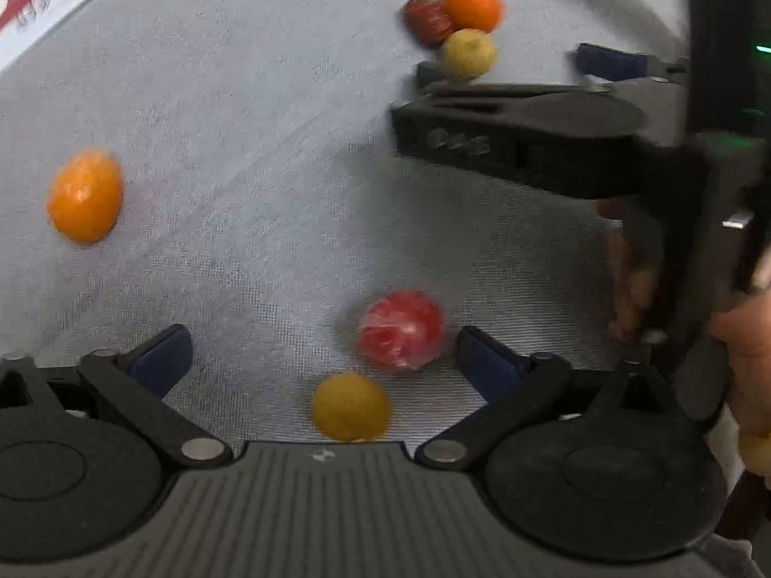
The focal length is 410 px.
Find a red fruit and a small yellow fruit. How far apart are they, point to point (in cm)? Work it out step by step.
Red fruit: at (403, 329), depth ≈ 12.7 cm
Small yellow fruit: at (351, 406), depth ≈ 12.6 cm
Difference in the image plane ≈ 3.1 cm
Depth difference = 12.7 − 12.6 = 0.1 cm
Distance = √(difference in the image plane² + depth difference²) = √(3.1² + 0.1²) = 3.1 cm
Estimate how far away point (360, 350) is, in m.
0.147
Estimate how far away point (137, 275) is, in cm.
15.9
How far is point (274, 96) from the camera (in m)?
0.186
